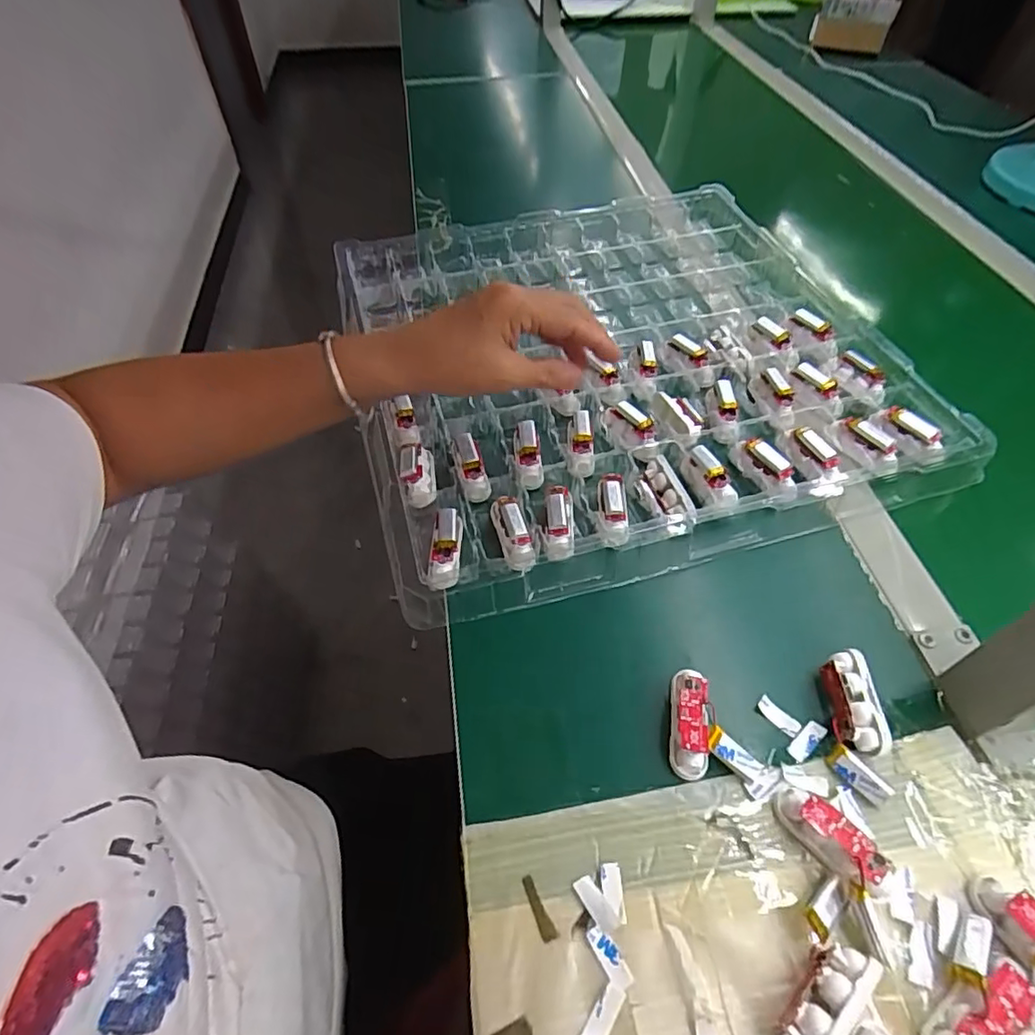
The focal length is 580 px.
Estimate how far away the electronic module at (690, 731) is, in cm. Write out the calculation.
Opposite edges: (692, 669), (690, 781)
Real span ≈ 6.6 cm
Span in the image = √((692 − 690)² + (781 − 669)²) = 112 px
Distance from the camera = focal length × real span / span in the image = 580 × 6.6 / 112 = 34.2 cm
